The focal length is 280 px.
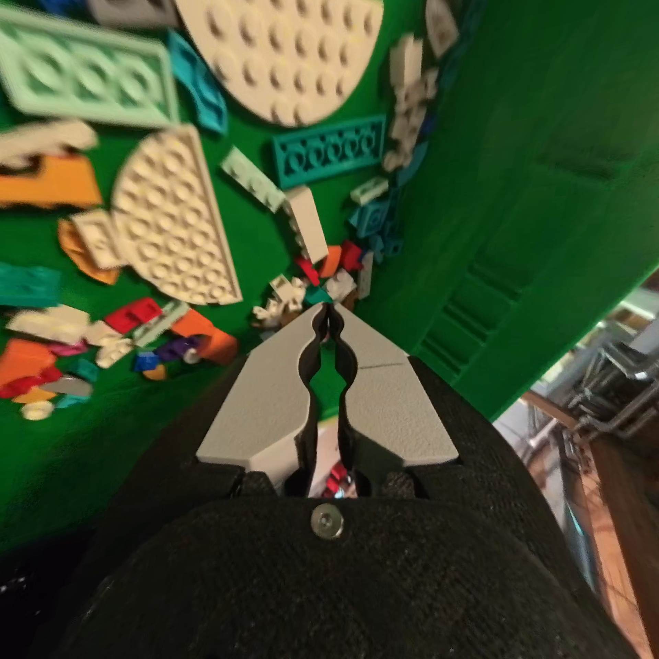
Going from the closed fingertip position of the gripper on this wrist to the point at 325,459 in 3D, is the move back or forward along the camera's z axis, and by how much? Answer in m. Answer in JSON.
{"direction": "forward", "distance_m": 0.517}

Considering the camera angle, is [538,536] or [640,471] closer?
[538,536]

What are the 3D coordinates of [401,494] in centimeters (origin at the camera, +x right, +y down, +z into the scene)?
(1.5, 3.4, 5.7)

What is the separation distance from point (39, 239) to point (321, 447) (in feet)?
1.843

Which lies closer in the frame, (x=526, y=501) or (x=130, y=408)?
(x=526, y=501)

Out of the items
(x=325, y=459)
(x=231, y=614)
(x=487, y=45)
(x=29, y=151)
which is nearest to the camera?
(x=231, y=614)

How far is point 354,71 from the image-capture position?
93 mm

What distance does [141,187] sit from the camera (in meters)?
0.081

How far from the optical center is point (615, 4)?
82 mm

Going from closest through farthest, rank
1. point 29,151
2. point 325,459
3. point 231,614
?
point 231,614 < point 29,151 < point 325,459

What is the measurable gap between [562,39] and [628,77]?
0.025 meters

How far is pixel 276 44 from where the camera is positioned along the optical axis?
0.253 feet

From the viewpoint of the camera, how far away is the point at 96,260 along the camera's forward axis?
83 mm

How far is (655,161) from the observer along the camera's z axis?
0.271ft

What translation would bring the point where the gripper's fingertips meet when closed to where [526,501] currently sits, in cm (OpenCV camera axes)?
(4.0, 4.9, -9.7)

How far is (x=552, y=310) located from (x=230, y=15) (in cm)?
13.8

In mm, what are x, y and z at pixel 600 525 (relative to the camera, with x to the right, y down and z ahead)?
(3132, 2264, 3192)

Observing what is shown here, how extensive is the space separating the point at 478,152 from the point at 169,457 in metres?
0.153

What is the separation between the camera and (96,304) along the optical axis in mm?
97

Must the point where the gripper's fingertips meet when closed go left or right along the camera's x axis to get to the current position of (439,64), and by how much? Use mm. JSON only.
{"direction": "right", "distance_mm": 44}

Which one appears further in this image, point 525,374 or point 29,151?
point 525,374

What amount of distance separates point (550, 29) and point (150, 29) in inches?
4.83

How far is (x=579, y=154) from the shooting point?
3.70 inches

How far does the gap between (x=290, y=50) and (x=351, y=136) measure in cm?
3.2

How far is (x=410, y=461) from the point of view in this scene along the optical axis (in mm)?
64

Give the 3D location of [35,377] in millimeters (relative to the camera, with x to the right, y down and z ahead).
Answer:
(-105, 17, 98)

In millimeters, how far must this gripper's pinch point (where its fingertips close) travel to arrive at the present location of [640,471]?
5370
